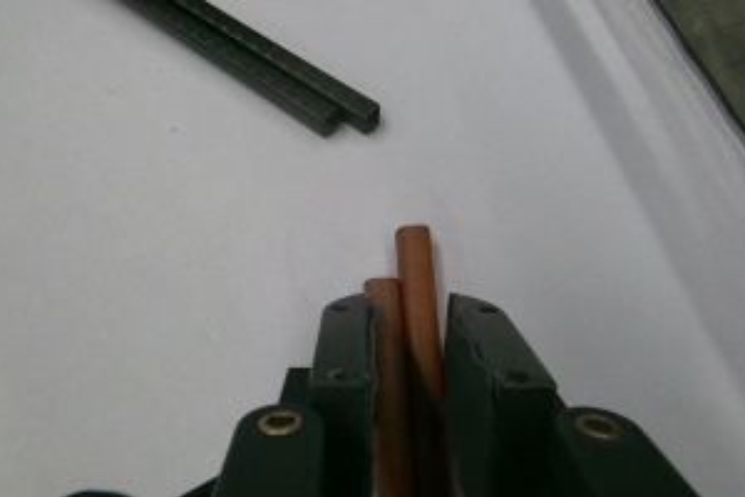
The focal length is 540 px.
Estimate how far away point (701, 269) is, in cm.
11.7
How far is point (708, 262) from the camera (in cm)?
11.8
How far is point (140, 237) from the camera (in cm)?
12.4
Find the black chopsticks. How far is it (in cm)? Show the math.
Pixel: (252, 63)
Opposite edges: (240, 81), (266, 39)
Apparent size = √((266 - 240)² + (81 - 39)²) = 49 px
Actual size ≈ 1.2 cm
Depth = focal length × actual size / apparent size = 540 × 1.2 / 49 = 13.2 cm
